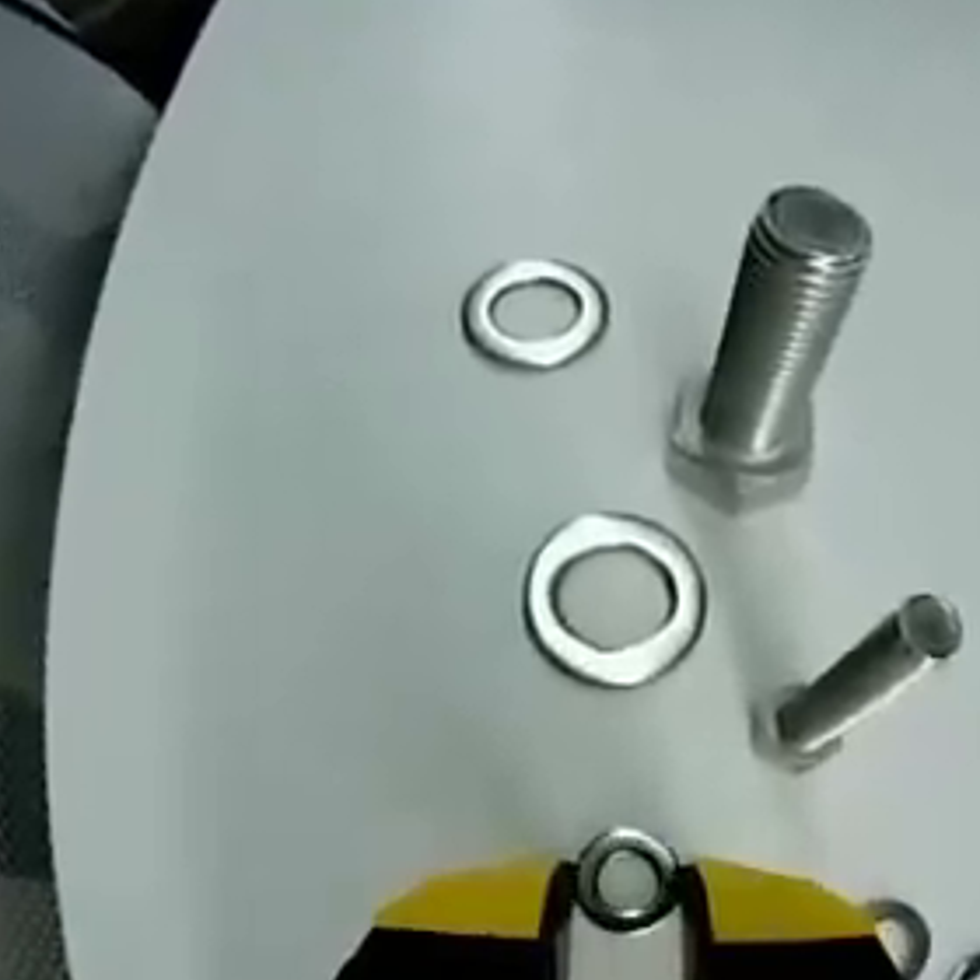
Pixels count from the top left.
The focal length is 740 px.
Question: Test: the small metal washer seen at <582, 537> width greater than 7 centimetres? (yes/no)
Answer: No

